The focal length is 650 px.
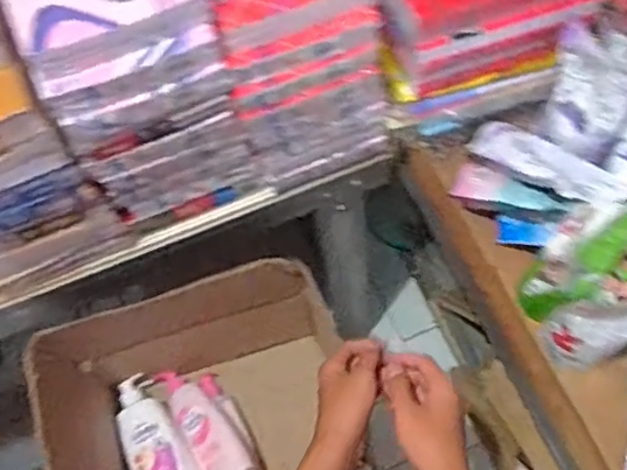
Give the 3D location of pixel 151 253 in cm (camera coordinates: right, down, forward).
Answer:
(-20.5, 2.7, 87.7)

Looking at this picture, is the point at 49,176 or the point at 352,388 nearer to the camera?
the point at 352,388

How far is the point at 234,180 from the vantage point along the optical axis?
81.9cm

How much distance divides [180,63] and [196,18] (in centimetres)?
4.3

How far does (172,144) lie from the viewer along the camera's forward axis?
0.730 meters

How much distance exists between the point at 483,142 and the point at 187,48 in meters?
0.363

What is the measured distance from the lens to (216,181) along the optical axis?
817 millimetres

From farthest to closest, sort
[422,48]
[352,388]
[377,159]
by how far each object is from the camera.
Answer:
[377,159]
[422,48]
[352,388]

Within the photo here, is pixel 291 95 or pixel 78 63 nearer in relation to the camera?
pixel 78 63

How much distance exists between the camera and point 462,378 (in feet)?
3.713

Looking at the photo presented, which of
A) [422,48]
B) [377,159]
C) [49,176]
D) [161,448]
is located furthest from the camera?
[161,448]

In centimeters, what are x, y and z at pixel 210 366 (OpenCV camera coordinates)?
(-16.5, 21.9, 108.7)

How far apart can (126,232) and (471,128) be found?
1.478 ft

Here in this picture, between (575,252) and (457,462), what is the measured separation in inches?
9.75

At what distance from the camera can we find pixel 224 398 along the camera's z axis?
3.433ft

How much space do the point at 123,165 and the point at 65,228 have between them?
106 millimetres

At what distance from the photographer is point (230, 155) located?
2.580 feet

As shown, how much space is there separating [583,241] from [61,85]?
1.671 feet

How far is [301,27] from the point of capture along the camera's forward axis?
681mm

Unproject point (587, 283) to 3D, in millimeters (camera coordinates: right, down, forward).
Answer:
(302, 53, 683)

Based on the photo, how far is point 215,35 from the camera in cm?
64.2

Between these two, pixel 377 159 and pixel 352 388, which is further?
pixel 377 159

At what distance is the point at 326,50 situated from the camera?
690 mm
